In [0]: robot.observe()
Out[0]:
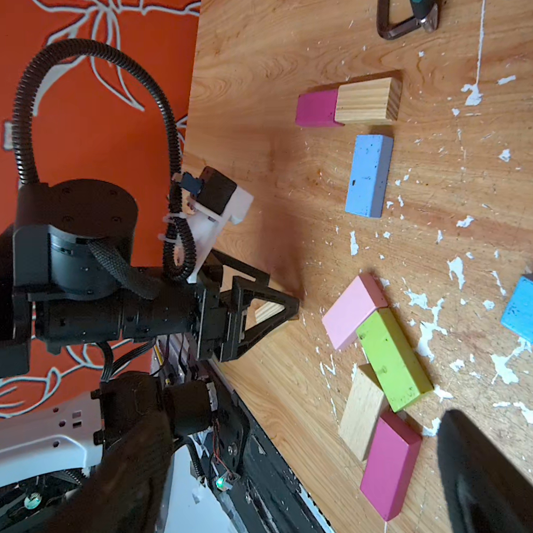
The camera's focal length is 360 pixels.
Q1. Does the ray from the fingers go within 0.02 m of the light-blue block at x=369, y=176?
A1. no

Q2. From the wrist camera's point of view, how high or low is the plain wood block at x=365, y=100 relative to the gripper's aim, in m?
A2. Approximately 0.041 m up.

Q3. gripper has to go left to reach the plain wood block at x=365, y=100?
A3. no

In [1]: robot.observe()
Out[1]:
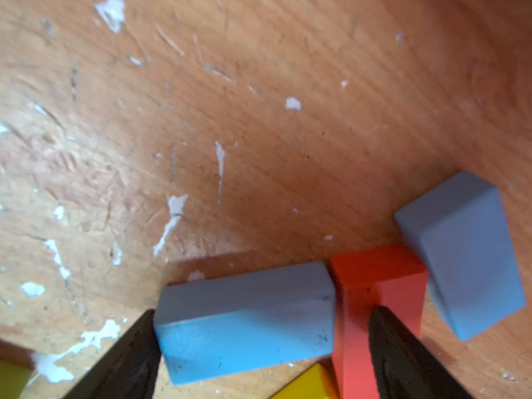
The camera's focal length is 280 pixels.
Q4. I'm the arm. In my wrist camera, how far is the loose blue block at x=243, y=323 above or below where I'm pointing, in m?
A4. About 0.006 m up.

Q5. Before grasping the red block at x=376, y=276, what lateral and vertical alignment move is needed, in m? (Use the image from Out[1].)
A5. Jog 0.035 m to the right and 0.016 m up.

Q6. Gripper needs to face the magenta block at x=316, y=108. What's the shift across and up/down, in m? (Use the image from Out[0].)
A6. It needs 0.007 m to the right and 0.027 m up.

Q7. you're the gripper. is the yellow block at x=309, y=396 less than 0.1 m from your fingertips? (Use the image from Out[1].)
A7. yes

